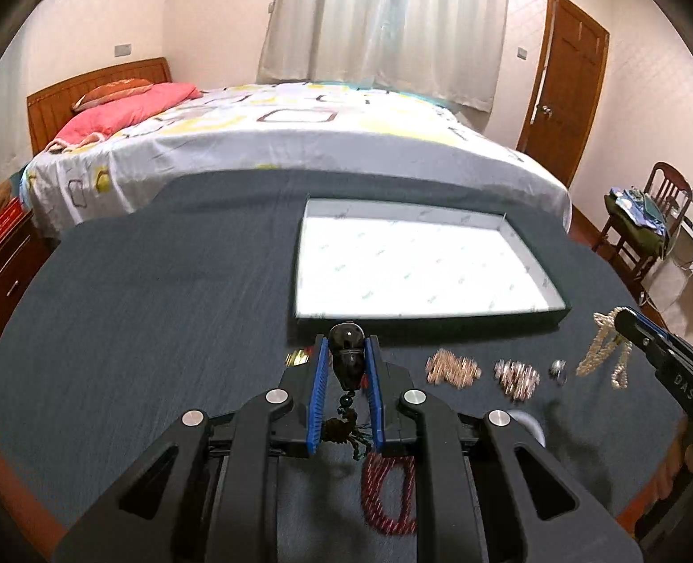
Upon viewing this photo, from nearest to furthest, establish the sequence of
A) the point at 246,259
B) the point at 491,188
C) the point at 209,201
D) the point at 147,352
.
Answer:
the point at 147,352 < the point at 246,259 < the point at 209,201 < the point at 491,188

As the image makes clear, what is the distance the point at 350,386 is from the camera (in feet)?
0.378

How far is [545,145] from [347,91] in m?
1.762

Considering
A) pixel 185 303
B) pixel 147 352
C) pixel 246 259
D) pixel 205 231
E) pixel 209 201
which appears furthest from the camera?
pixel 209 201

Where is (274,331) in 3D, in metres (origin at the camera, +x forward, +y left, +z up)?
(0.249, 0.067, -0.047)

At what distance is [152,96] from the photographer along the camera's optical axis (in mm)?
873

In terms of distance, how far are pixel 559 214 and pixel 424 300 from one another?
663 mm

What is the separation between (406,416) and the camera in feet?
0.229

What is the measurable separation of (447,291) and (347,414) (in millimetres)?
235

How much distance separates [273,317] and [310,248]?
111 millimetres

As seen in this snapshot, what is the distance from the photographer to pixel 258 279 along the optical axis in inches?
11.57

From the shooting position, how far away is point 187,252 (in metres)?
0.315

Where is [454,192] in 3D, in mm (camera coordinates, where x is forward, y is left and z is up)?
(544, -234, 193)

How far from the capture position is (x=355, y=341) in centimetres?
12.0

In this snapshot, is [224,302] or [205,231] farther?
[205,231]

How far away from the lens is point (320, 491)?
0.153 m

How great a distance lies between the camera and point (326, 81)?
1494 millimetres

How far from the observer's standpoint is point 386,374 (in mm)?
89

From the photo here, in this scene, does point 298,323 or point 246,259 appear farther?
point 246,259

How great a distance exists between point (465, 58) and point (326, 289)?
79.70 inches

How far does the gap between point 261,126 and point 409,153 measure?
1.180 feet

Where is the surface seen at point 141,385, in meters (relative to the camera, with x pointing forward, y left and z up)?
(0.185, 0.186, -0.095)

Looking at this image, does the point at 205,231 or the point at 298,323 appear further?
the point at 205,231
